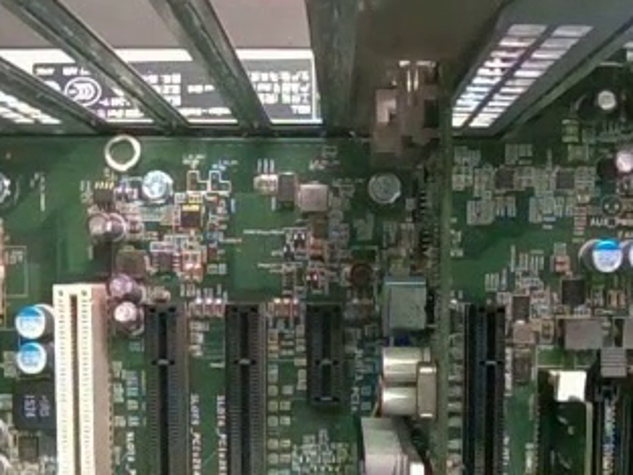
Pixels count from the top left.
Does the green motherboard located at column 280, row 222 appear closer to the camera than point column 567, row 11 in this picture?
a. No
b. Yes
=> a.
